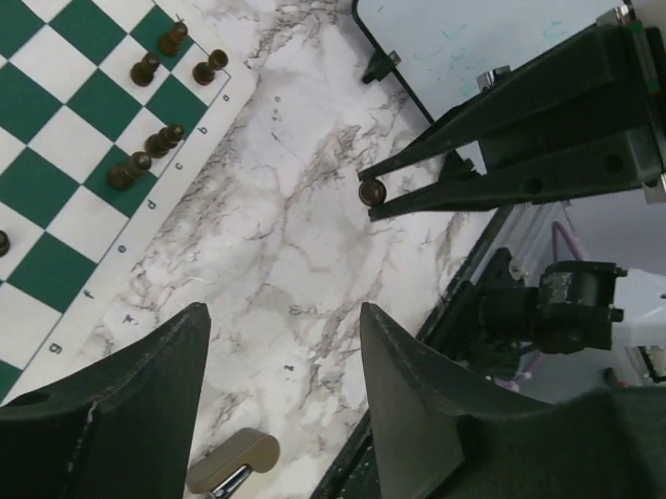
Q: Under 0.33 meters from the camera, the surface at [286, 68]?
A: No.
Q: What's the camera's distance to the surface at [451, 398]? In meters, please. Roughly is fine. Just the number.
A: 0.07
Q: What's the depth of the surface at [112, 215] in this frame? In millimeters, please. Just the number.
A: 292
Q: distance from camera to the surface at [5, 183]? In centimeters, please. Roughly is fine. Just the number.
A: 25
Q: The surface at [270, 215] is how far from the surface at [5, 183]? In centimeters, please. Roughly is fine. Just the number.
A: 19
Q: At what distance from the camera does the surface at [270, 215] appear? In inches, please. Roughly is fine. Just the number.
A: 15
